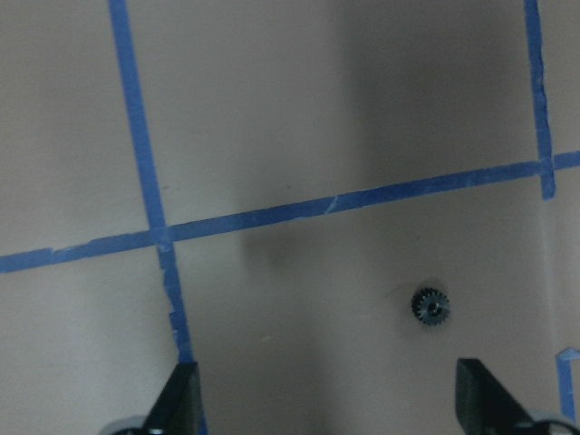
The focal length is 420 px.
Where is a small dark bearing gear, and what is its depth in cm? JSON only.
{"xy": [430, 304], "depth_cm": 26.5}
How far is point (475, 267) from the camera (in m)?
0.269
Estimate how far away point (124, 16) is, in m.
0.239
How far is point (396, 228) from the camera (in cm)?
26.3
